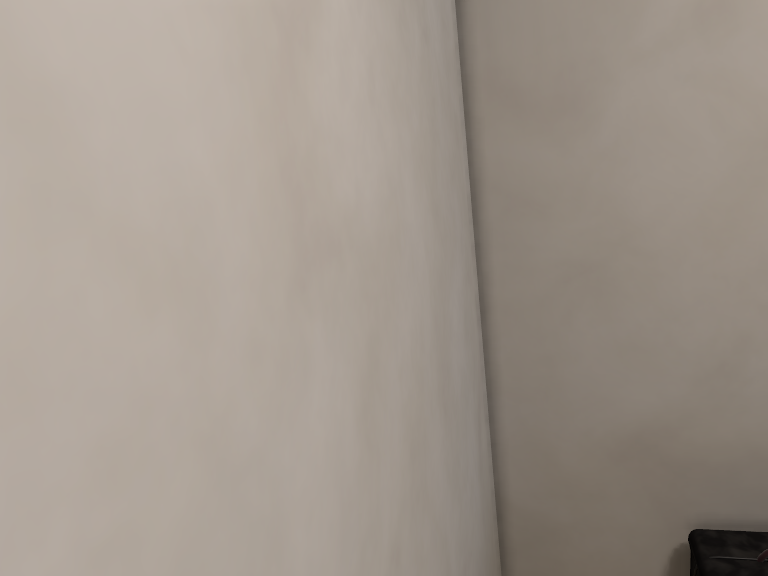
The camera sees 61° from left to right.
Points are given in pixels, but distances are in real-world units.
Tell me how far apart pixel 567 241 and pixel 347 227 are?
39.72 inches

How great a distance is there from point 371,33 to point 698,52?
0.927 m

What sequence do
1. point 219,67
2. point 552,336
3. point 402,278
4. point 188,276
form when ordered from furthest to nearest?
1. point 552,336
2. point 402,278
3. point 219,67
4. point 188,276

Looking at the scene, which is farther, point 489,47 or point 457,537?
point 489,47

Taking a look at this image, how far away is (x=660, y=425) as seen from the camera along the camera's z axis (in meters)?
1.597

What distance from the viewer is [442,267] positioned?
1145 millimetres

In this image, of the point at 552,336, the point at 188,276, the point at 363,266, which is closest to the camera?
the point at 188,276

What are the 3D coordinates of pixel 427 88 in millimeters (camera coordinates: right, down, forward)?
(73, -334, 1086)

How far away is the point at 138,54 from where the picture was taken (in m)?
0.330

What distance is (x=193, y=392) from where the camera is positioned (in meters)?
0.364

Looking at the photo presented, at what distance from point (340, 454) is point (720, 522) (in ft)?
4.684

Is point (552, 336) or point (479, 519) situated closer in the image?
point (479, 519)

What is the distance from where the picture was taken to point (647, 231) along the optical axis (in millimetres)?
1483

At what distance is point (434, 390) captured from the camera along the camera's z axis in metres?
1.025

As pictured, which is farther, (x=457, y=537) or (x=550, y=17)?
(x=550, y=17)

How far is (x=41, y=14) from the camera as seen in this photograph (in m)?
0.268

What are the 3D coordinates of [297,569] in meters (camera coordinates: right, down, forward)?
(-0.065, 0.212, 0.489)

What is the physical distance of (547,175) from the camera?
150.4 centimetres

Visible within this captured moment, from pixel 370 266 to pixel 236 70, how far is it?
0.318m

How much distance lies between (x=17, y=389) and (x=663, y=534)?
176.7 centimetres

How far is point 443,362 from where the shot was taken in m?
1.111

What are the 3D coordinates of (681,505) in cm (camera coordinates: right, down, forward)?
(75.2, 55.0, 163.8)

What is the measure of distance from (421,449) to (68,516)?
685 millimetres
